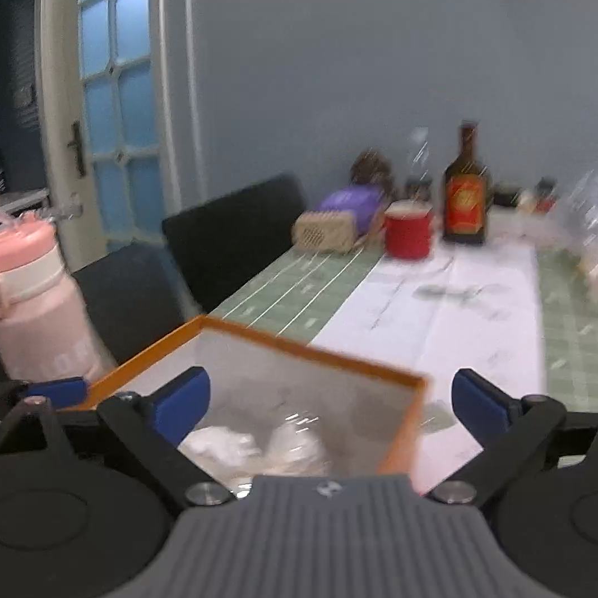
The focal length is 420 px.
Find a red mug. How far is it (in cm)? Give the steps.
Location: (408, 220)
Opposite edges: (385, 230), (430, 230)
Size in the image = 430 - 385 = 45 px
Physical size ~ 8.2 cm
Depth = focal length * physical size / size in the image = 420 * 8.2 / 45 = 76.5 cm
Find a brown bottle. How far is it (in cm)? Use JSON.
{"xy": [467, 194], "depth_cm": 77.3}
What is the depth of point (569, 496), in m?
0.053
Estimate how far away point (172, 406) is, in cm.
10.6
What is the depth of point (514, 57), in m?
0.780
